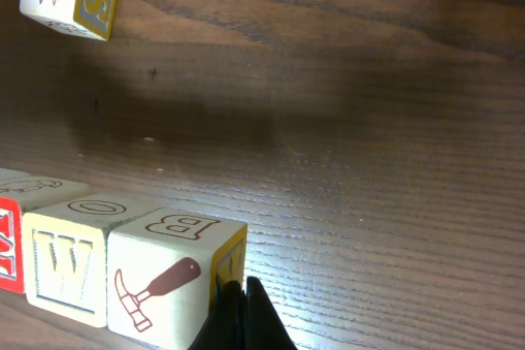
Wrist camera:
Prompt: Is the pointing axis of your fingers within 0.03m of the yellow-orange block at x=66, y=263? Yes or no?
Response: No.

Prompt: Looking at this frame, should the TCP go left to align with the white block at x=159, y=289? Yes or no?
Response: Yes.

